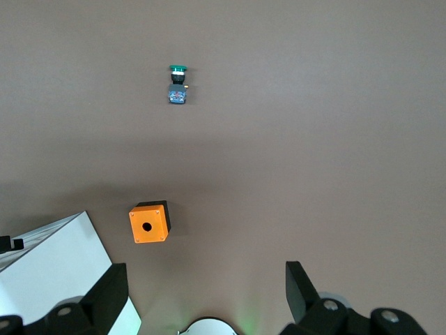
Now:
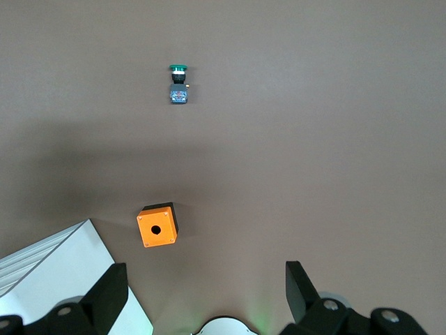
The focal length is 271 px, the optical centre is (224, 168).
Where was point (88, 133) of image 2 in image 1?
[88, 128]
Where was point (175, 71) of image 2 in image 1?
[174, 71]
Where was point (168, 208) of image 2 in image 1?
[161, 206]
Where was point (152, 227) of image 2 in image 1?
[144, 224]
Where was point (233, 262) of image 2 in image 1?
[223, 263]
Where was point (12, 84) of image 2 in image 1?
[18, 76]
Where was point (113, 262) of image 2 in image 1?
[108, 256]
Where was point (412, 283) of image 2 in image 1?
[404, 299]
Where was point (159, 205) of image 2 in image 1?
[152, 202]
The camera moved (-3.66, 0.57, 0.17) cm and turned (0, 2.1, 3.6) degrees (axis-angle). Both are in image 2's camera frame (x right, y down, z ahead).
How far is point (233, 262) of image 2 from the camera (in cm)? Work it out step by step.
In image 1: (223, 263)
Lens distortion: small
Corrected for the turn = (223, 263) rotated by (0, -2.1, -3.6) degrees = (219, 263)
Disparity in x = 219 - 233 = -14 px
Pixels from centre = 219 - 224 = -5 px
Depth = (focal length * move right - pixels from centre * move ahead) / disparity = (271 * (-3.66) - (-5) * 0.17) / (-14) = (-991.86 - (-0.85)) / (-14) = -991.01 / (-14) = 70.8 cm
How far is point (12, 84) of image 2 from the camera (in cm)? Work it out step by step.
In image 1: (18, 76)
Lens distortion: small
Corrected for the turn = (18, 76) rotated by (0, -2.1, -3.6) degrees = (-4, 87)
Disparity in x = -4 - 12 = -16 px
Pixels from centre = -4 - 224 = -228 px
Depth = (focal length * move right - pixels from centre * move ahead) / disparity = (271 * (-3.66) - (-228) * 0.17) / (-16) = (-991.86 - (-38.76)) / (-16) = -953.1 / (-16) = 59.6 cm
